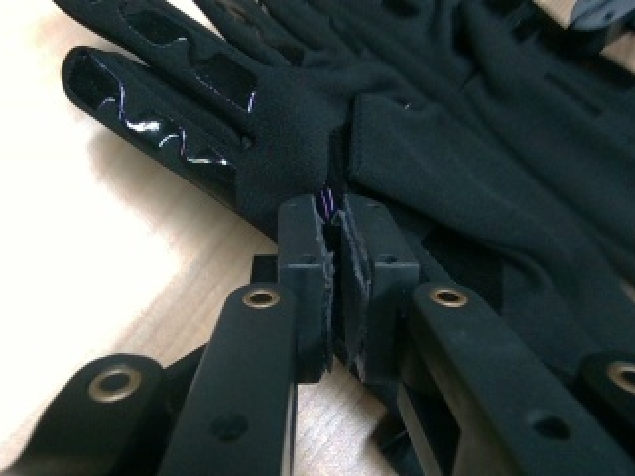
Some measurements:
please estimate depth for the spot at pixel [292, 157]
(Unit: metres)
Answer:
The camera is 0.112 m from the spot at pixel [292, 157].
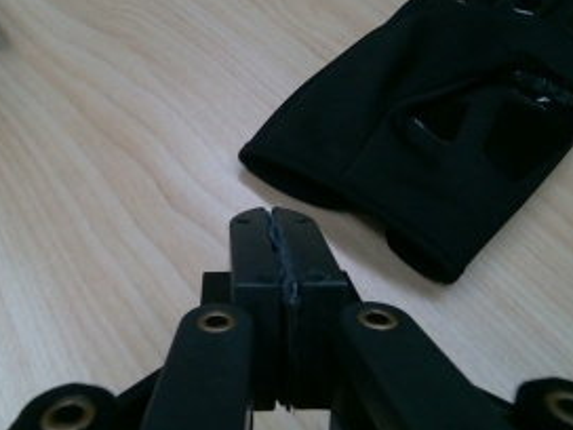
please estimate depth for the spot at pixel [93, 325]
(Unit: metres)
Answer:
The camera is 0.149 m from the spot at pixel [93, 325].
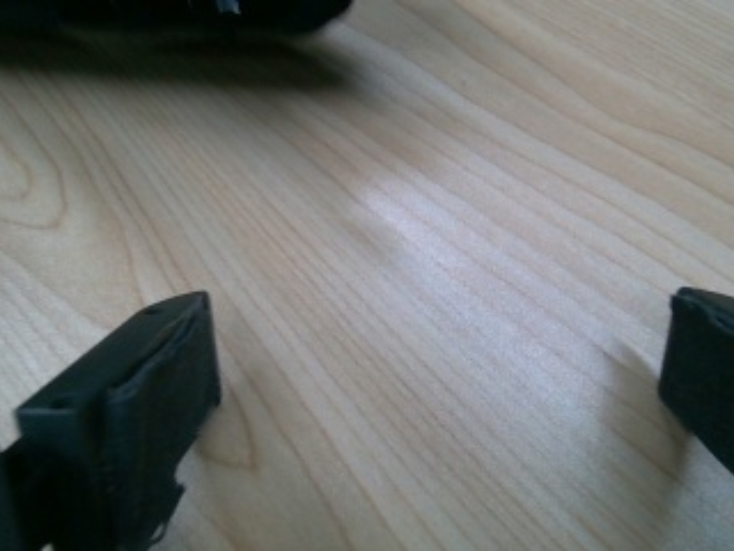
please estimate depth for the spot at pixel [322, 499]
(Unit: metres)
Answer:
The camera is 0.092 m from the spot at pixel [322, 499].
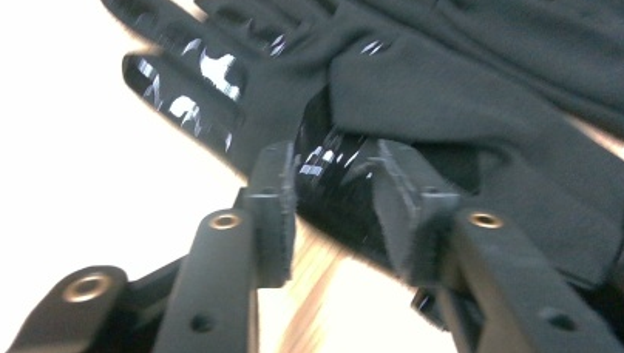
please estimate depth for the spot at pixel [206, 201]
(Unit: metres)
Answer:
The camera is 0.116 m from the spot at pixel [206, 201].
